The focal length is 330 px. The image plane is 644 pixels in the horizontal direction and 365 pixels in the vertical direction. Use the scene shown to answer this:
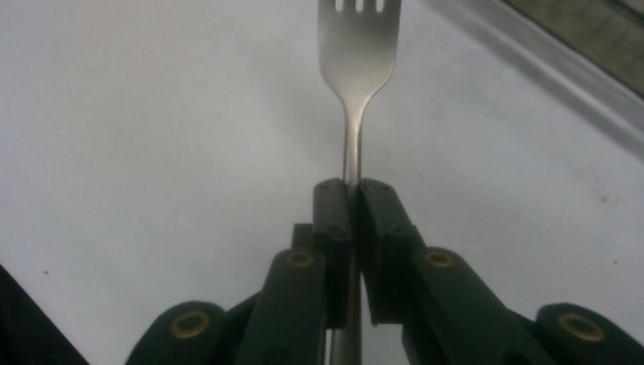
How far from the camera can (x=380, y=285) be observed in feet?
0.24

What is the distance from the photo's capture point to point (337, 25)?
0.08m

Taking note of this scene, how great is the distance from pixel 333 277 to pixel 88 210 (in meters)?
0.15

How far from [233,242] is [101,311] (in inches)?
2.98

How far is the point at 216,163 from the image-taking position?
0.16 metres

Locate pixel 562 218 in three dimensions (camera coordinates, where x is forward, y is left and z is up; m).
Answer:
(0.146, -0.108, -0.015)

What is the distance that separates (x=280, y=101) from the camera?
16.4 centimetres

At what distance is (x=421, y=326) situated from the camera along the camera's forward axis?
0.06 metres

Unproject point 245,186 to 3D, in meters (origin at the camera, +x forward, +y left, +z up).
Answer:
(0.162, 0.037, -0.001)

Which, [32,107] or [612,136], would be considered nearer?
[612,136]

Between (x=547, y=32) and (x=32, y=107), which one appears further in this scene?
(x=32, y=107)

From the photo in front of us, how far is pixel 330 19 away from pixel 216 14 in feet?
0.37

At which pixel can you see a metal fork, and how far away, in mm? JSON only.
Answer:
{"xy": [357, 46], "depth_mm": 85}

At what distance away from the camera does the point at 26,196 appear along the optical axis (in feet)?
0.56

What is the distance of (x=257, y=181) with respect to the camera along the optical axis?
0.529 ft

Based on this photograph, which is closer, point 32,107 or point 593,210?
point 593,210

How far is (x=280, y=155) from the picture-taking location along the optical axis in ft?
0.53

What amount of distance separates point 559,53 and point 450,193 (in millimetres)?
82
